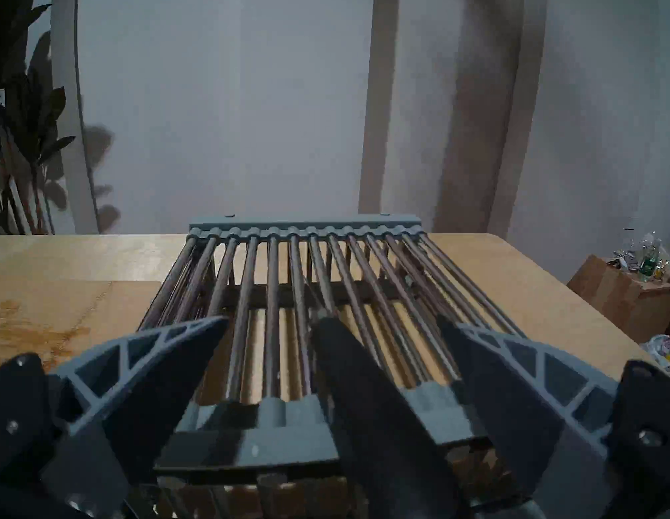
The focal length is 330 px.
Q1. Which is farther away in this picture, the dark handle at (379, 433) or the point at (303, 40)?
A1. Looks like the point at (303, 40).

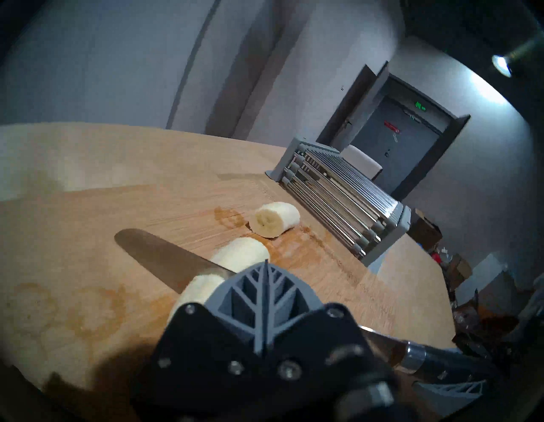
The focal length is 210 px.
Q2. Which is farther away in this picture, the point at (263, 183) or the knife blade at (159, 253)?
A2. Looks like the point at (263, 183).

